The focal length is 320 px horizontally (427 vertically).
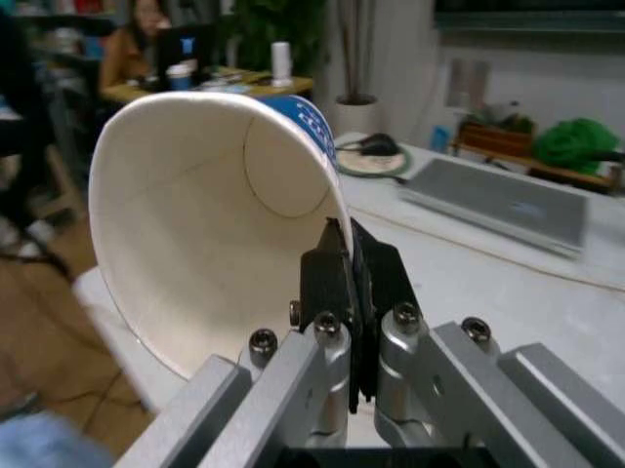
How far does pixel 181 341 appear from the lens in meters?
0.17

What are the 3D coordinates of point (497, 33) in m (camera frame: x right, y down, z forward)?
(1.186, -0.965, 1.978)

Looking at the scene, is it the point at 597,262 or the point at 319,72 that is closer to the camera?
the point at 597,262

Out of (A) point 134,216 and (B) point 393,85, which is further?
(B) point 393,85

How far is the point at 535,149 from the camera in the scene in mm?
1800

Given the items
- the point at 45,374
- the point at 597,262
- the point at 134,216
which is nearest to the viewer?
the point at 134,216

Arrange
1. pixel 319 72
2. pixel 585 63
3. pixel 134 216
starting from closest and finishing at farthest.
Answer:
1. pixel 134 216
2. pixel 585 63
3. pixel 319 72

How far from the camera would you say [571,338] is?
1.266ft

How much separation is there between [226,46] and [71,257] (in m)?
1.81

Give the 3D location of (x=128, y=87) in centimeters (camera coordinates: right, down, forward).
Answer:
(-107.6, -66.7, 185.8)

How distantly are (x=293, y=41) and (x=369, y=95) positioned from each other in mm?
709

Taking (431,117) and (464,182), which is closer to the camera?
(464,182)

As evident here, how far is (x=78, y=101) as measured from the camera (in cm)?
258.2

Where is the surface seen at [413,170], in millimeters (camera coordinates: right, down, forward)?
(251, -122, 765)

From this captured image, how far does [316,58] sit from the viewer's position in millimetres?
2953

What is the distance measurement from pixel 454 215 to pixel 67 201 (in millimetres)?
2711

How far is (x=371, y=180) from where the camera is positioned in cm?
73.4

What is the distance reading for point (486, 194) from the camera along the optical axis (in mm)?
622

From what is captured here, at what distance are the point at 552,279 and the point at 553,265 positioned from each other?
30mm

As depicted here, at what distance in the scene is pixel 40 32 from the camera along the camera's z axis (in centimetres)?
244.8

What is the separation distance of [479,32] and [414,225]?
1978 mm

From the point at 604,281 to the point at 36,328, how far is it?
216.9 cm

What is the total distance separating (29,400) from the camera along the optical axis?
1272 mm
